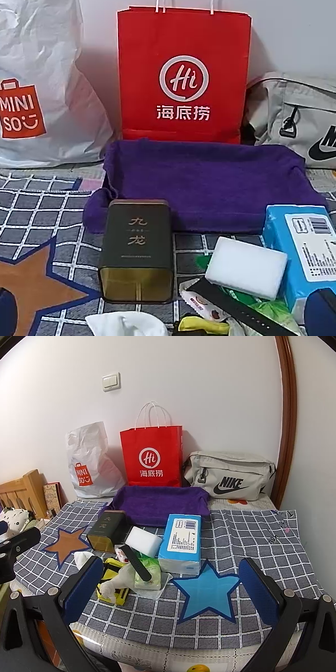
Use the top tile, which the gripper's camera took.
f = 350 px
Let's figure out how wide the white sponge block at (246, 267) is. Tell me briefly.
Looks like 5.3 cm.

what is distance of the grey waist bag at (327, 123) to the camera
Tell me briefly.
Depth: 60.1 cm.

